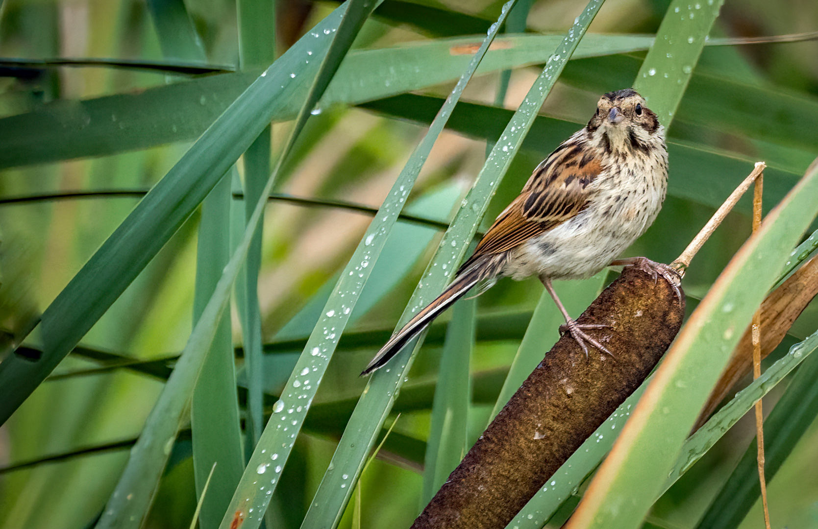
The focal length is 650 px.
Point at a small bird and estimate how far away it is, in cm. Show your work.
Position in the image: (569, 216)
Opposite edges: (363, 373), (662, 130)
Size in the image = sqrt((662 - 363)^2 + (373 - 130)^2) = 385 px
Real size ≈ 15.6 cm
Depth = focal length * real size / size in the image = 650 * 15.6 / 385 = 26.3 cm
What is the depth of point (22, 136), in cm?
19.7
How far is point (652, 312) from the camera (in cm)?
18.3
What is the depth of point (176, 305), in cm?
31.4
